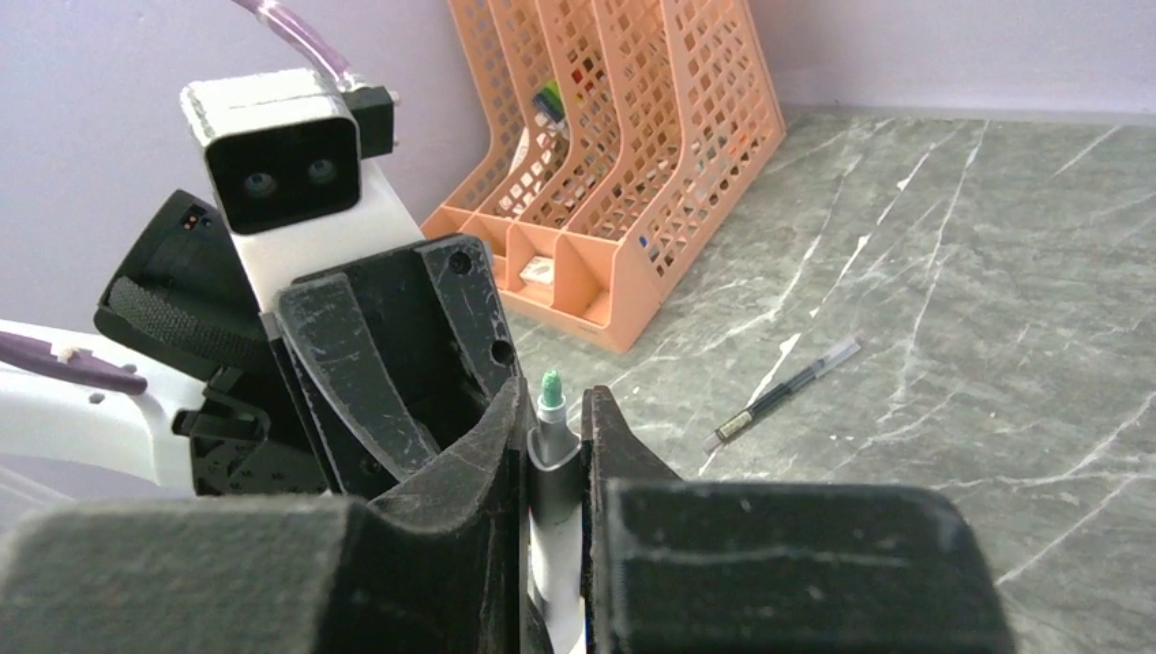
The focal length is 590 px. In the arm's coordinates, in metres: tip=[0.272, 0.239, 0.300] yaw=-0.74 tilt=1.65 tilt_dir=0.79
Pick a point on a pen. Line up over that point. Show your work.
Pen: at (772, 398)
Spot straight below the gripper: below the image
Error right in the image: about 0.021 m
Error up in the image: about 0.192 m
Image right, in the arm's axes = (cos(yaw), sin(yaw)) = (cos(-0.74), sin(-0.74)) = (0.738, -0.674)
Image up, in the arm's axes = (-sin(yaw), cos(yaw)) = (0.674, 0.738)
Move = error right * image right + error up * image up = 0.021 * (0.738, -0.674) + 0.192 * (0.674, 0.738) = (0.145, 0.128) m
Target = tip + move = (0.272, 0.239) + (0.145, 0.128) = (0.417, 0.367) m
Distance to move = sqrt(0.145^2 + 0.128^2) = 0.193 m
Lined up already (within 0.02 m)? 0.193 >= 0.02, so no
